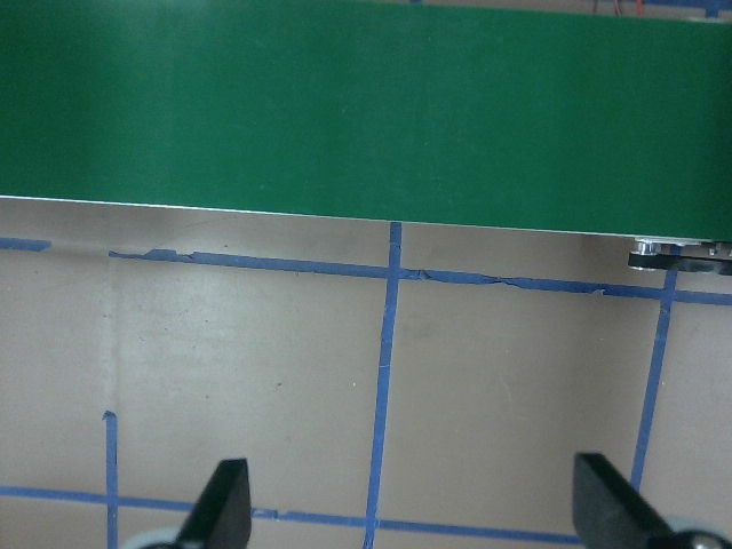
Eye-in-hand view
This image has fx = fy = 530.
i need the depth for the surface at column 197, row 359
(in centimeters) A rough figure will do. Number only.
48
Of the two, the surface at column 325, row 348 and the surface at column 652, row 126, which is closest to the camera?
surface at column 652, row 126
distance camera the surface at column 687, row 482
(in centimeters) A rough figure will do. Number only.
49
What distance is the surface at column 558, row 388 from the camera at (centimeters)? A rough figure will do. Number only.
48
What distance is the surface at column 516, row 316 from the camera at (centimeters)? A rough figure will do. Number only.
47
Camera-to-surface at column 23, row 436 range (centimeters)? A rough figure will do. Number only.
50
